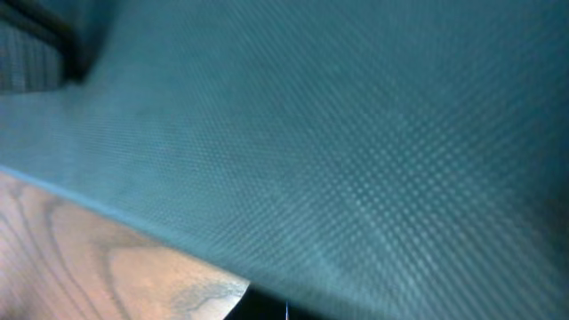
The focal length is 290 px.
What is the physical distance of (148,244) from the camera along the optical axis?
0.19m

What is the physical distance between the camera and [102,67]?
0.234ft

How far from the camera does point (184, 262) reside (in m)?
0.17

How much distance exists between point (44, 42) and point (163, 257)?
14.6 cm

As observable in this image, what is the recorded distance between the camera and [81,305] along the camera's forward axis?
226mm

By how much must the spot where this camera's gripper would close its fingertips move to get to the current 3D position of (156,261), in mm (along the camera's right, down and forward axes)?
(-82, 32, 92)

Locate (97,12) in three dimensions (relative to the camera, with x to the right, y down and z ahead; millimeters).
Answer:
(-51, -40, 79)

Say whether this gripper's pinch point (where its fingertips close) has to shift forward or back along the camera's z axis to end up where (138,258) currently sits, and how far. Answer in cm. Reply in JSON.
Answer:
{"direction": "forward", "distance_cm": 10.2}

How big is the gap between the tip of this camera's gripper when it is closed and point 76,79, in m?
0.08

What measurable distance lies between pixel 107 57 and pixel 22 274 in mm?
342

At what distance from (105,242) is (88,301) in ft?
0.16

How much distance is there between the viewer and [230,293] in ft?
0.50

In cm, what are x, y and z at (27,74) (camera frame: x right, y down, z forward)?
(-6.5, -2.1, 7.2)

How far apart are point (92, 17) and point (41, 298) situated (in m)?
0.30

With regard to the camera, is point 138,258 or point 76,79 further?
point 138,258

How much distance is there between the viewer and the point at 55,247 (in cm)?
26.2

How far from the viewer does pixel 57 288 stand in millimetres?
249

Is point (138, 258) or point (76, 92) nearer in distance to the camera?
point (76, 92)

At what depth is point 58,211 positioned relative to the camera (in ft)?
0.89

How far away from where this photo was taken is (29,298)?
0.900 feet

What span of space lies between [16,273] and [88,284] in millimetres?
147

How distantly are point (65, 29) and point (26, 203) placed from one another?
1.098 feet

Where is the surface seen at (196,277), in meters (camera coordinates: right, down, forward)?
(-0.050, 0.069, 0.166)

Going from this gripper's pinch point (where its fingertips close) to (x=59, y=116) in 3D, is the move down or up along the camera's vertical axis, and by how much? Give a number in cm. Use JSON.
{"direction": "up", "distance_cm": 4.6}
